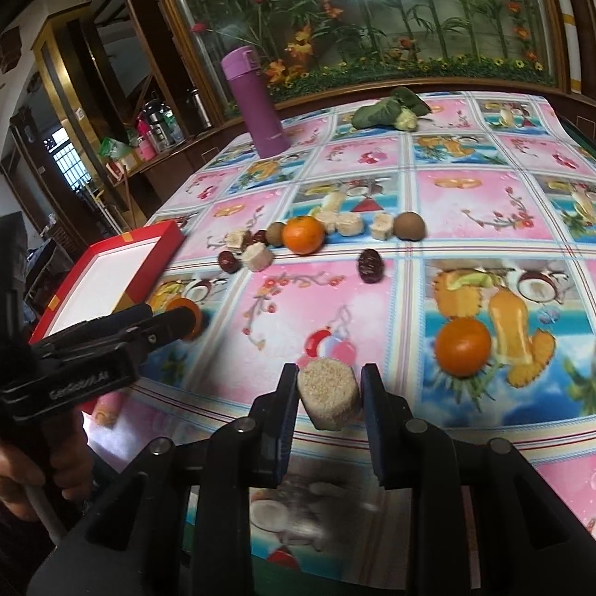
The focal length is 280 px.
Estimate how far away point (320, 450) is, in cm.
13.2
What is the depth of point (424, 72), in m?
0.887
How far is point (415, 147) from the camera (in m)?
0.342
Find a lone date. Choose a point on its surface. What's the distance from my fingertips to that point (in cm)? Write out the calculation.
Where the fingertips would meet: at (330, 380), depth ~ 12.9 cm
Lone date: at (371, 266), depth ~ 19.2 cm
Ahead = object depth - fingertip depth = 19.2 - 12.9 = 6.3 cm
Right of the fingertips ~ 2.9 cm
Down from the fingertips ~ -6.1 cm
Total distance = sqrt(ahead**2 + right**2 + down**2) = sqrt(6.3**2 + 2.9**2 + (-6.1)**2) = 9.2 cm
